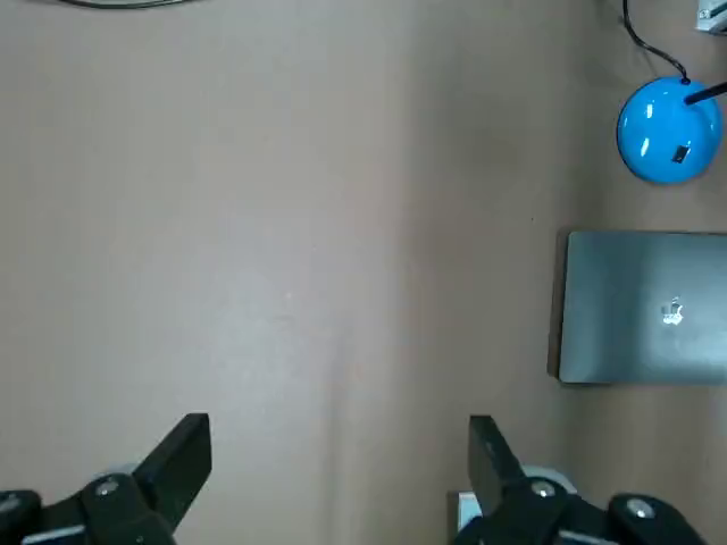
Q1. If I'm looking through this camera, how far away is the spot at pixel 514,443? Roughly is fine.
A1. About 63 cm.

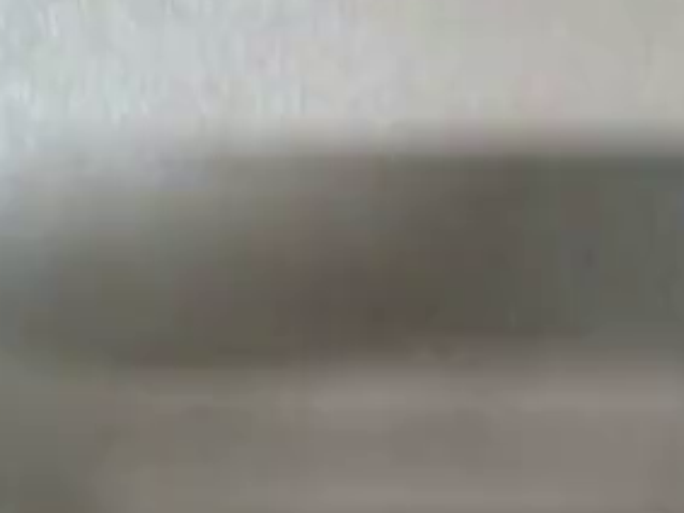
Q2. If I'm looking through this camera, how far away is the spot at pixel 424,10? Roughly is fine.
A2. About 12 cm.

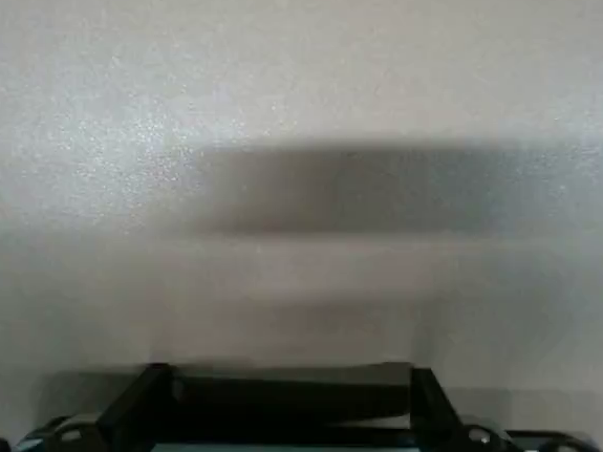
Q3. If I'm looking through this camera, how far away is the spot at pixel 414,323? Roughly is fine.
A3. About 14 cm.

